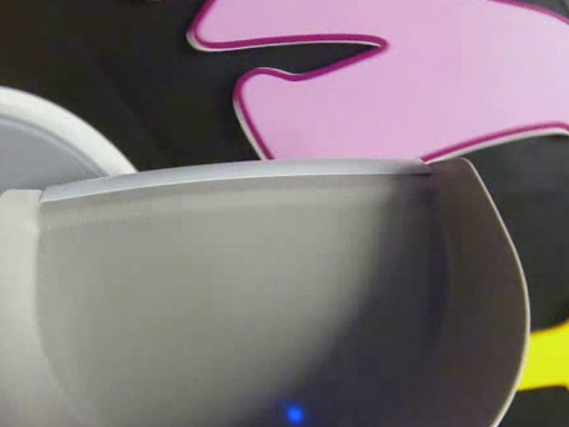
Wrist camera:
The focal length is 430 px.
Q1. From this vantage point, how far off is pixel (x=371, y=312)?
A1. 0.149 metres

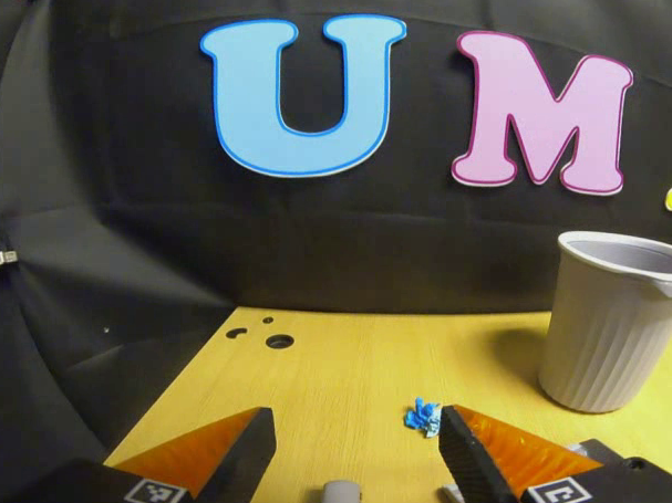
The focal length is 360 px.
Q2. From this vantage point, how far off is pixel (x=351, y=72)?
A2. 0.499 metres

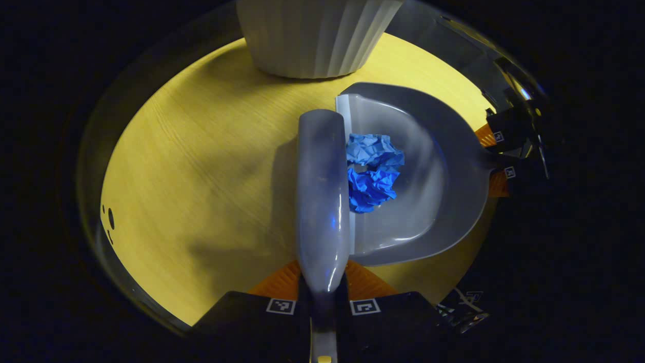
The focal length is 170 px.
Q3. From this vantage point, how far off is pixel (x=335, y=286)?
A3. 0.085 metres

